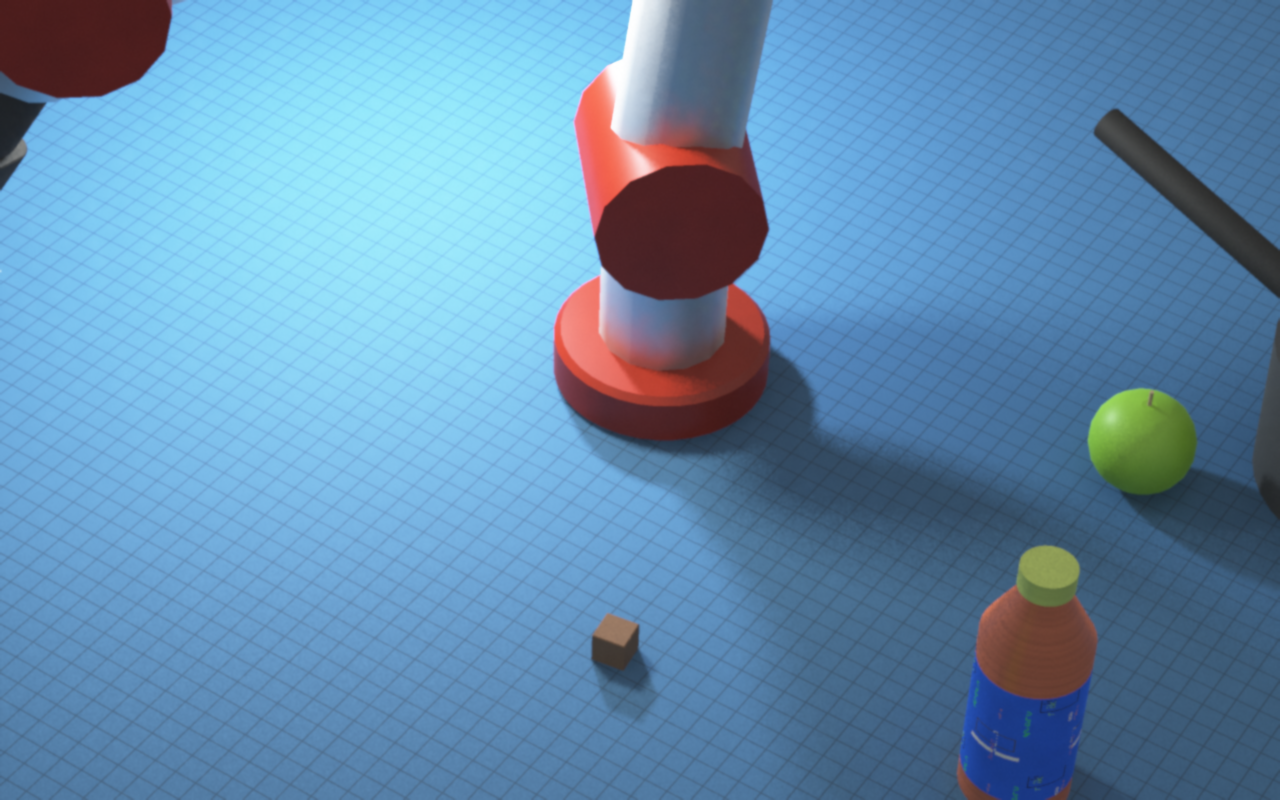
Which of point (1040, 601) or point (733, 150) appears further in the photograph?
point (733, 150)

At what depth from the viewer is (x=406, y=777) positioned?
1.644 metres

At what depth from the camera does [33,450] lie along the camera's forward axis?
182.1cm

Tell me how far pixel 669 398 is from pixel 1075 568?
347mm

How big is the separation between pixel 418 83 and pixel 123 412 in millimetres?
370

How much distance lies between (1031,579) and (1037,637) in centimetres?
3.3

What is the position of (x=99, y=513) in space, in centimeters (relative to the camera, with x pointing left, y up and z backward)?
(31.0, -6.5, -178.4)

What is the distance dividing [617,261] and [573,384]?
0.379ft

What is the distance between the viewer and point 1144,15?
2.185 meters

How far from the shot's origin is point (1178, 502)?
181.9 centimetres

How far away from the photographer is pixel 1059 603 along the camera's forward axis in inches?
60.93

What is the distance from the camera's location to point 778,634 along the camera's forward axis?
1.730 meters

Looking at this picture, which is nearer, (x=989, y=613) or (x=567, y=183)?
(x=989, y=613)

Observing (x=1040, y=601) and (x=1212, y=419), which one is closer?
(x=1040, y=601)

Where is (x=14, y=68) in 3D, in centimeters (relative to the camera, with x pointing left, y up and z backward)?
(31.7, 16.8, -157.7)

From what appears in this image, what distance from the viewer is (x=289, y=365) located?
1884mm

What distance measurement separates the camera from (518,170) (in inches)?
80.00
